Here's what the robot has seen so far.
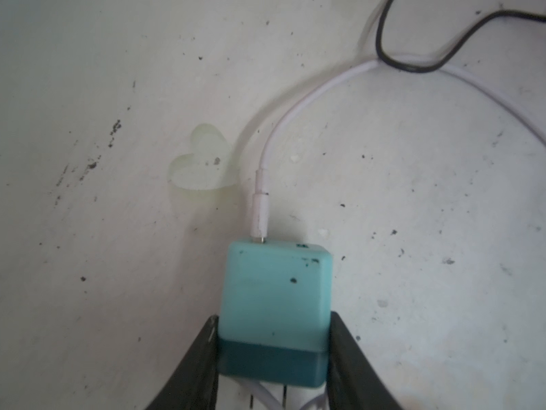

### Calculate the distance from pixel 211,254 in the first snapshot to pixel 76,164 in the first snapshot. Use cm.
about 7.9 cm

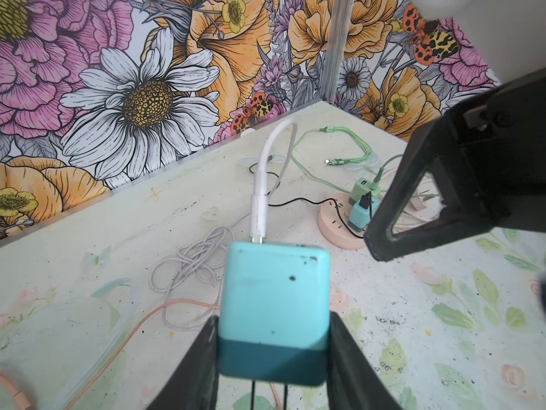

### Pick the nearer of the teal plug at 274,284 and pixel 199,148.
the teal plug at 274,284

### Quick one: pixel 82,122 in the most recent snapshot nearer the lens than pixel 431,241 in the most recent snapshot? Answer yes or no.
no

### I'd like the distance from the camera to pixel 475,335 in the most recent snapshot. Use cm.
about 31.8 cm

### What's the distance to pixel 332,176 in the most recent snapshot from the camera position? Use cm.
about 52.0 cm

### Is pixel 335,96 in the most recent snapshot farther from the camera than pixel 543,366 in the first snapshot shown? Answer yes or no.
yes

